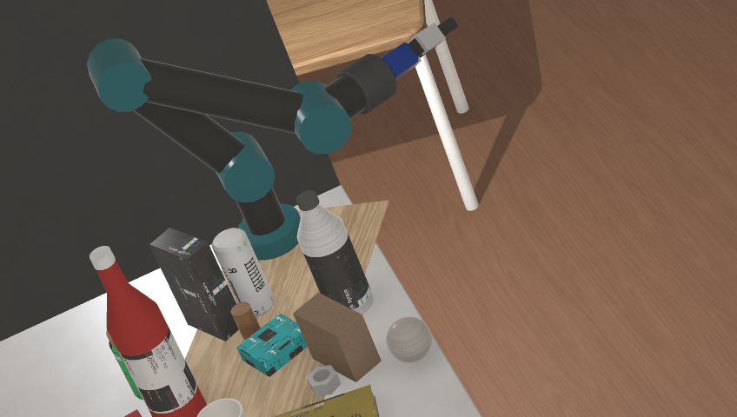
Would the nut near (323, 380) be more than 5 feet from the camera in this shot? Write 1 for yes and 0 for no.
1
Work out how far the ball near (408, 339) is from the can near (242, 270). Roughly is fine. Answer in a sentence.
distance from the ball near (408, 339) to the can near (242, 270) is roughly 1 foot
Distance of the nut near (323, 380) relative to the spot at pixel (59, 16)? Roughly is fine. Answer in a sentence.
The actual distance between the spot at pixel (59, 16) and the nut near (323, 380) is close to 2 feet.
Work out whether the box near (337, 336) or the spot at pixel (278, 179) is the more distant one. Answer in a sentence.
As for the box near (337, 336) and the spot at pixel (278, 179), the farther away is the spot at pixel (278, 179).
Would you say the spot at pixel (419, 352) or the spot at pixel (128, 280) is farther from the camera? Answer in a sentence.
Between the spot at pixel (419, 352) and the spot at pixel (128, 280), the greater distance from the camera belongs to the spot at pixel (128, 280).
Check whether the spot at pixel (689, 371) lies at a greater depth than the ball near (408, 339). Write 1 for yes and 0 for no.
1
